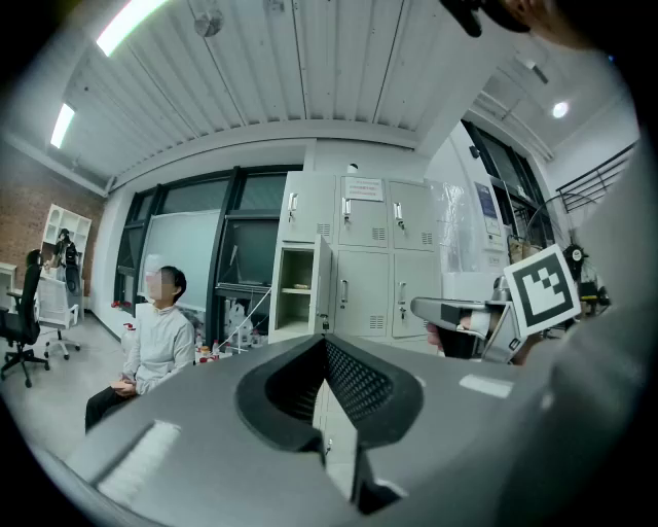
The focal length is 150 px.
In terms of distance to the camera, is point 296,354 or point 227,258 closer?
point 296,354

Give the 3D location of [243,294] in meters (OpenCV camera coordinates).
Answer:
(-0.865, 0.334, 1.452)

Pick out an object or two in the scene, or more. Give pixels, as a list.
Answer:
- open door (322, 292)

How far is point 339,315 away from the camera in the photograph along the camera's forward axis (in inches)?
28.40

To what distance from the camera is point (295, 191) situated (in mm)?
816

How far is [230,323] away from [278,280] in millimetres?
1420

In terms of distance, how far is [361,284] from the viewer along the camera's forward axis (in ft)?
2.435

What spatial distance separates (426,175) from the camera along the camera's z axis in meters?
1.380

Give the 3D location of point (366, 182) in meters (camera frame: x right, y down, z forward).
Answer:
(0.225, -0.465, 0.833)

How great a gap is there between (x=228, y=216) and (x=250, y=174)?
70.7 cm

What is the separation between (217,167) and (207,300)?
1.726m

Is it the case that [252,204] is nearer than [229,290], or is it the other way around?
[229,290]

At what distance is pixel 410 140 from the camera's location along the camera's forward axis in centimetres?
134.6

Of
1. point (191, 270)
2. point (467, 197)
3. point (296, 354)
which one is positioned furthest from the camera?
point (191, 270)

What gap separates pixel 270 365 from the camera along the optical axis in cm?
6.6

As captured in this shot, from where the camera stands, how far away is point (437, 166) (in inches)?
54.88

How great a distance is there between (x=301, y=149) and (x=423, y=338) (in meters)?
1.988

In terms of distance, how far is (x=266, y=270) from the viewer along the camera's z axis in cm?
164.3
